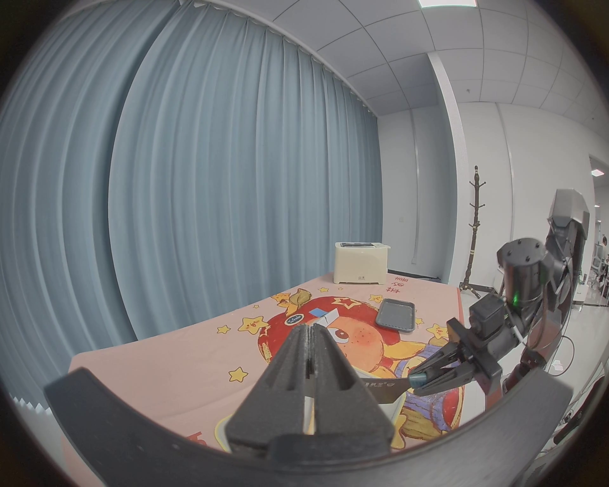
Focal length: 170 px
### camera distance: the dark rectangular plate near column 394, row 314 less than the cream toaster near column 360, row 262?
yes

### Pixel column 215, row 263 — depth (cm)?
That's 88.6 centimetres.

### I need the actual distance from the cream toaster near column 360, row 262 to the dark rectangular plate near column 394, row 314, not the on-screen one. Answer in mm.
It comes to 261 millimetres.

